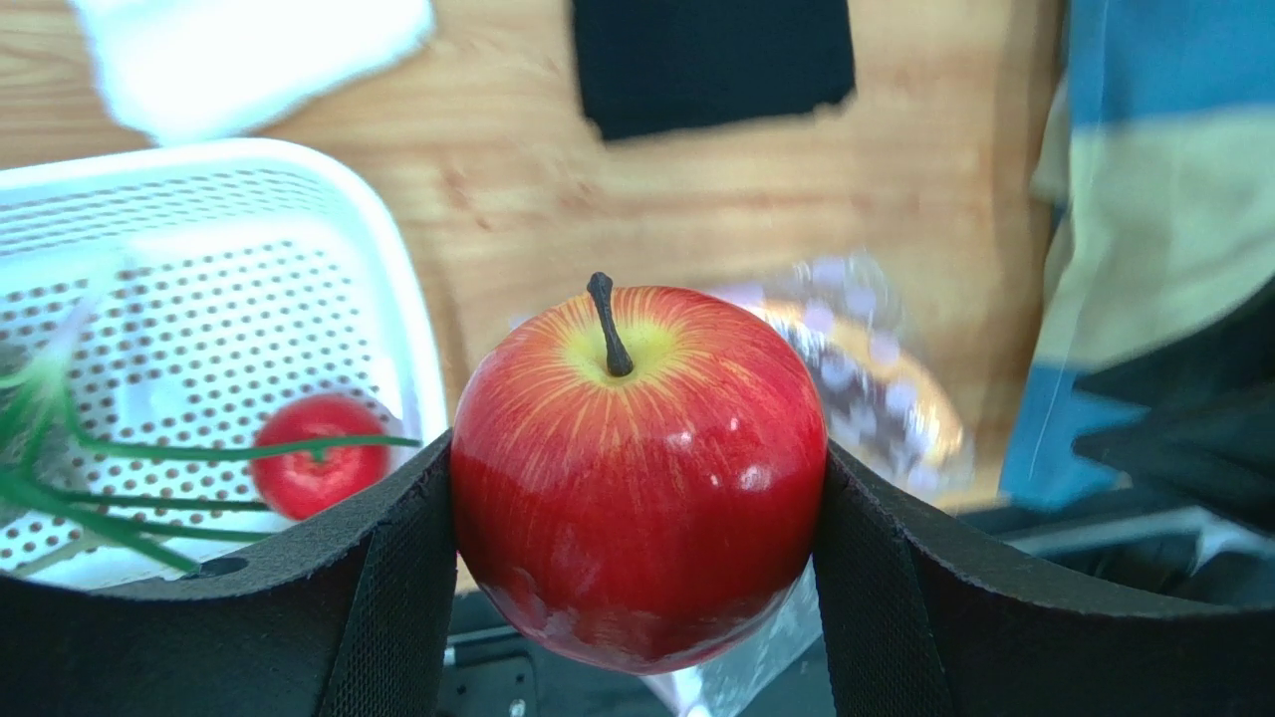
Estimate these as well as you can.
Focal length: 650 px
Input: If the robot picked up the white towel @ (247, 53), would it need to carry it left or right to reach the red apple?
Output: Right.
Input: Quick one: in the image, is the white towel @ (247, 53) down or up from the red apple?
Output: Up.
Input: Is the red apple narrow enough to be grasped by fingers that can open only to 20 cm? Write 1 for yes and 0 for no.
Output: 1
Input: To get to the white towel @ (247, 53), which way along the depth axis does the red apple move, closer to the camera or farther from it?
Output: Farther.
